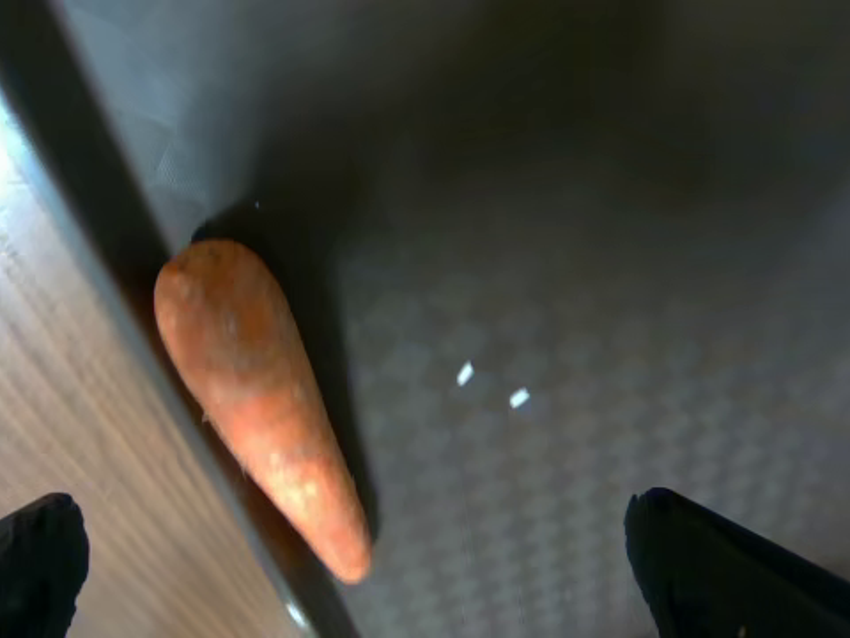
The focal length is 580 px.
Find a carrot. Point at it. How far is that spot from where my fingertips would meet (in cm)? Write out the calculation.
Where the fingertips would meet: at (345, 524), depth ≈ 9.5 cm
Carrot: at (227, 326), depth ≈ 11.7 cm
Forward = object depth - fingertip depth = 11.7 - 9.5 = 2.2 cm
Right of the fingertips ≈ -2.4 cm
Down from the fingertips ≈ -3.2 cm
Straight-line distance = √(forward² + right² + down²) = √(2.2² + (-2.4)² + (-3.2)²) = 4.6 cm
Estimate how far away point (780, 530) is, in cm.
27.1
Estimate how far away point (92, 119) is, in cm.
11.6
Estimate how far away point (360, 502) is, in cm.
18.1
